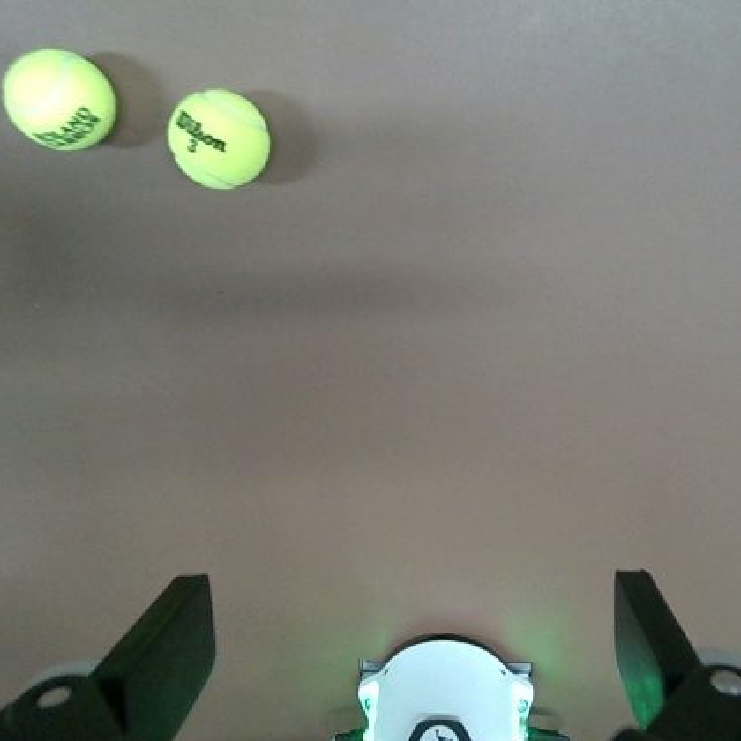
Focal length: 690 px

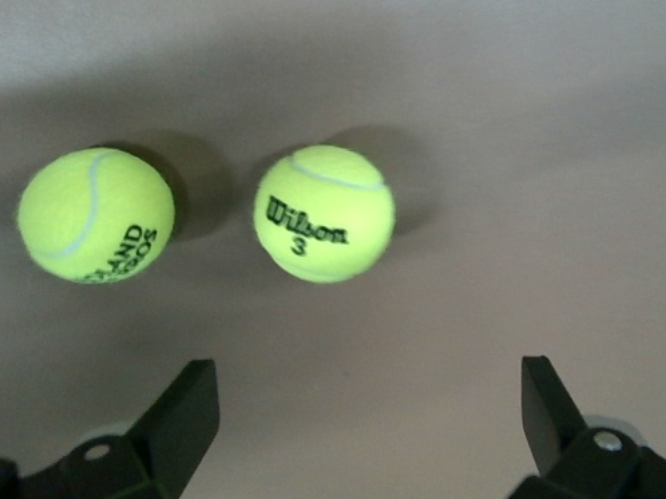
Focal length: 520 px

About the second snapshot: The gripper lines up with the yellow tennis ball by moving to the left.
